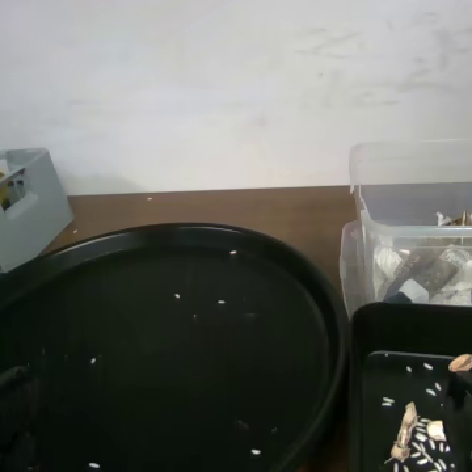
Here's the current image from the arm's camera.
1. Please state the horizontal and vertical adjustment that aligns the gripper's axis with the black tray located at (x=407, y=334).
right: 12.4 centimeters; down: 12.7 centimeters
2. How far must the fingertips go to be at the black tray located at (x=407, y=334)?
~25.6 centimeters
